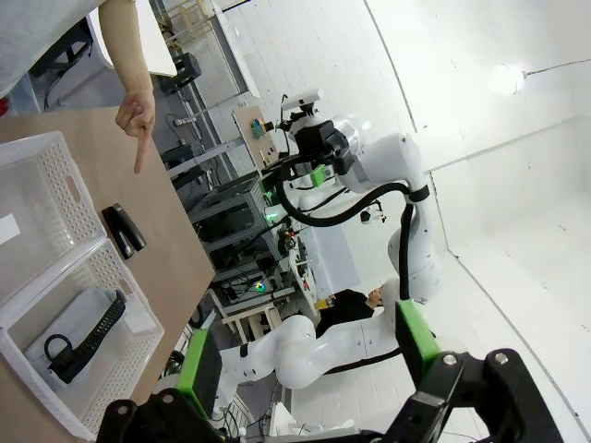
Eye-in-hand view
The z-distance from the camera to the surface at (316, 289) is 108.4 in.
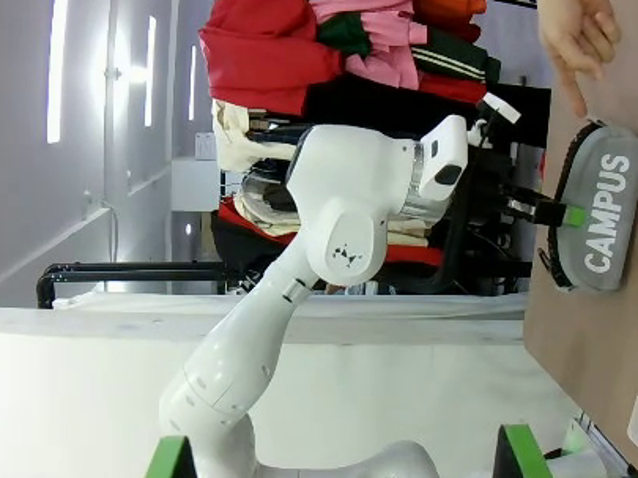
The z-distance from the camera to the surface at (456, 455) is 79.1 in.
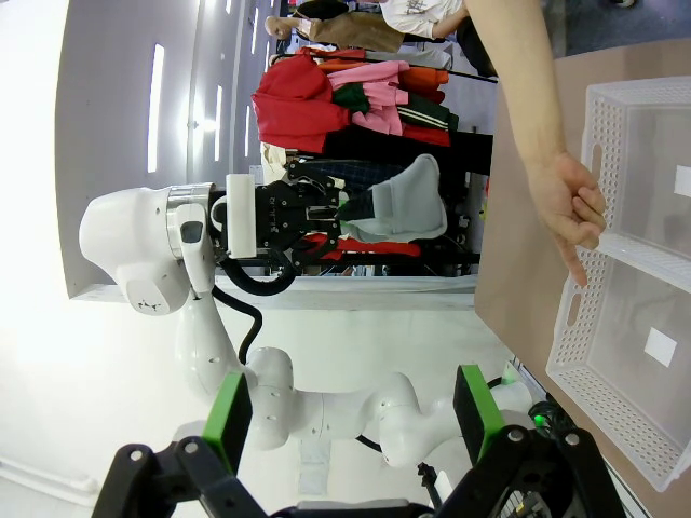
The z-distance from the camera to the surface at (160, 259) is 16.3 in.
